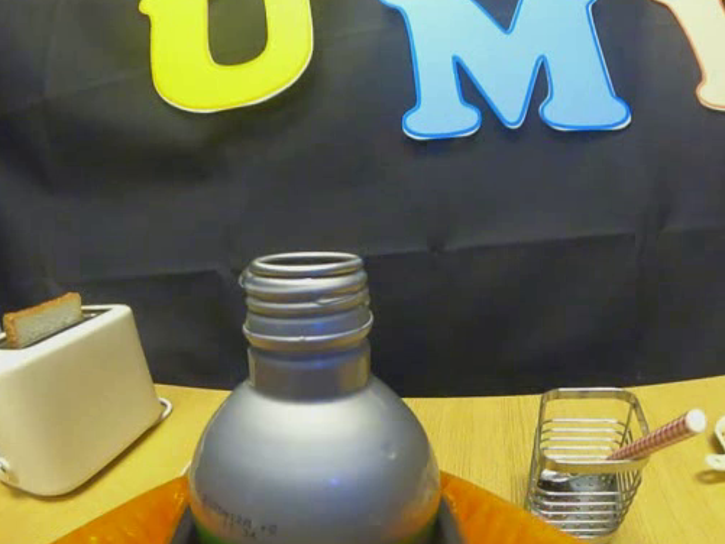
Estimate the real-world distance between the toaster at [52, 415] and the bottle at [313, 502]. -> 39.6 cm
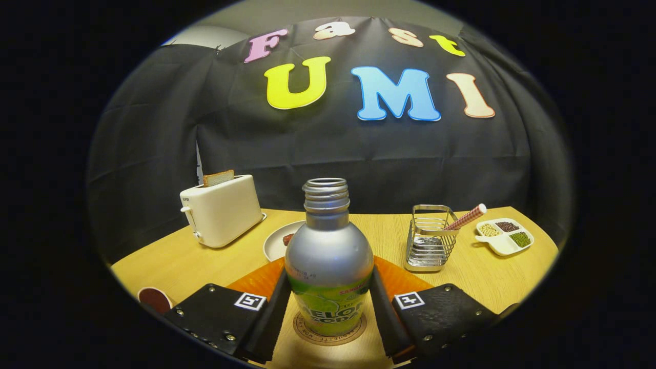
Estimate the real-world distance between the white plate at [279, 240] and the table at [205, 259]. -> 19.1 cm
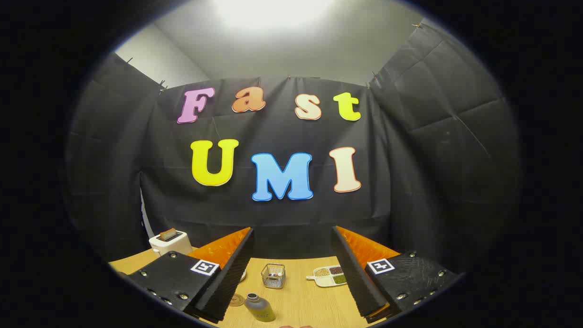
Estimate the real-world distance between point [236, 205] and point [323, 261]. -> 57.0 cm
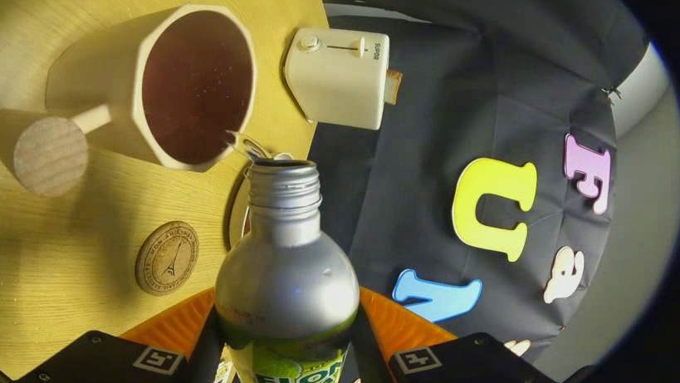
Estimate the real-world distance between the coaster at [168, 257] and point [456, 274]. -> 72.5 cm
